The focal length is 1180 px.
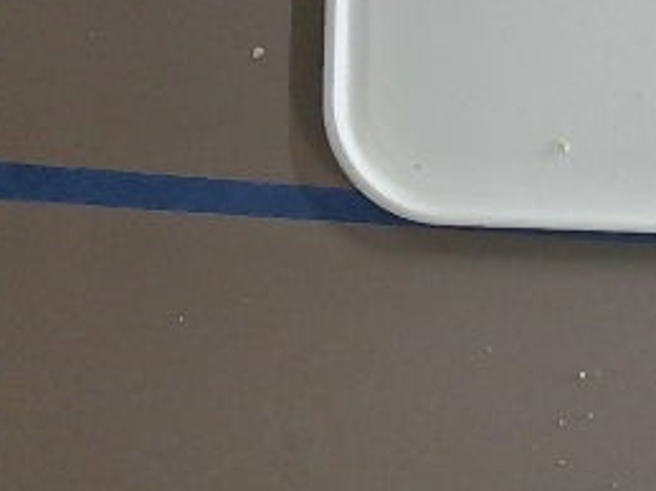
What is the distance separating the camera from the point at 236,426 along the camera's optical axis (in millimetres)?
327

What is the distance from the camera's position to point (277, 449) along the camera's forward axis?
32.9cm

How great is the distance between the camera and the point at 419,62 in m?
0.35

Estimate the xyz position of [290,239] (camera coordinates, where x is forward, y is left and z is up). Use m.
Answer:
(0.336, 0.010, 0.002)

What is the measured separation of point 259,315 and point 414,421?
0.05 m

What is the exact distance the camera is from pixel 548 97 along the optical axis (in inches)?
14.07

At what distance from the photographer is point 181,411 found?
0.32m

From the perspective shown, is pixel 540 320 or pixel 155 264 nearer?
pixel 155 264

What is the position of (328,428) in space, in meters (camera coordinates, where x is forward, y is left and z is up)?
(0.332, 0.000, -0.051)

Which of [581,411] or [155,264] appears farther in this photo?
[581,411]

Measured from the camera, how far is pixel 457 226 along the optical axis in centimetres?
34.6

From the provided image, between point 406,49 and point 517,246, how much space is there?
0.223 feet

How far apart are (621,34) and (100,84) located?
0.526ft

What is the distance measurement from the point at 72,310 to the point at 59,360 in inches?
0.52

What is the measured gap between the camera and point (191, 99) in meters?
0.33

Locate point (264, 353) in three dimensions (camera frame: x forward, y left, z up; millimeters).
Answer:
(331, 17, -29)

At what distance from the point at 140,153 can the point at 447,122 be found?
88 mm

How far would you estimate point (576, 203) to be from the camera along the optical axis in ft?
1.16

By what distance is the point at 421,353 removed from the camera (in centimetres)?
34.1

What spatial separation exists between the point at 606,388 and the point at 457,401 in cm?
4.8

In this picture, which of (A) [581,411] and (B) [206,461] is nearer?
(B) [206,461]
